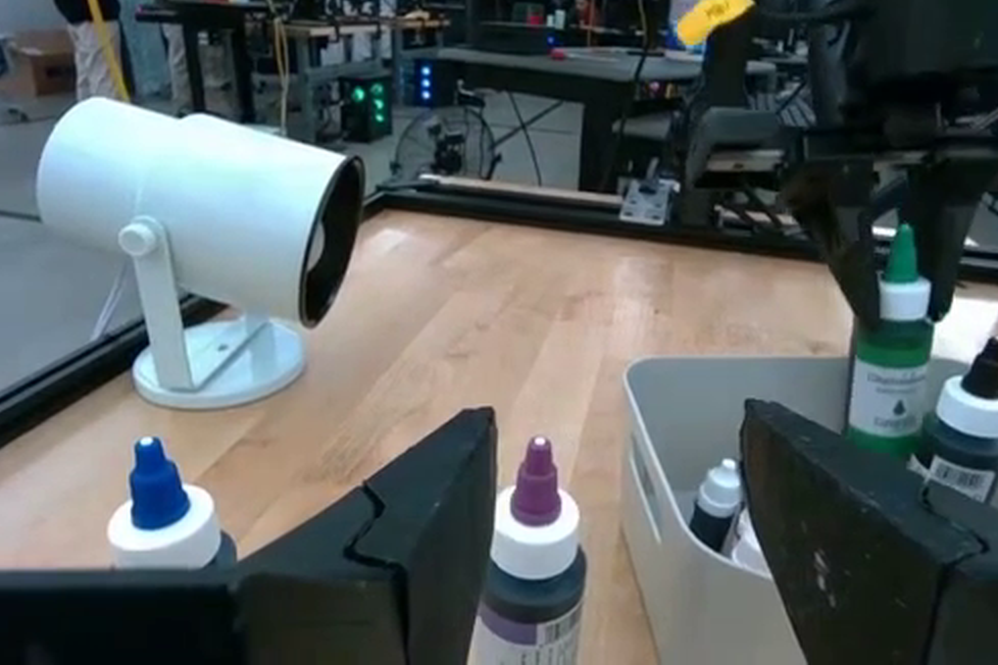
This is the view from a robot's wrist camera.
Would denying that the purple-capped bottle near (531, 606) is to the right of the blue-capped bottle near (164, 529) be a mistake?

yes

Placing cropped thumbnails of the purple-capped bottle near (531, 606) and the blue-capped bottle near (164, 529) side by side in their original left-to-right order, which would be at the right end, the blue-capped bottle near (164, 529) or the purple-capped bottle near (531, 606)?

the purple-capped bottle

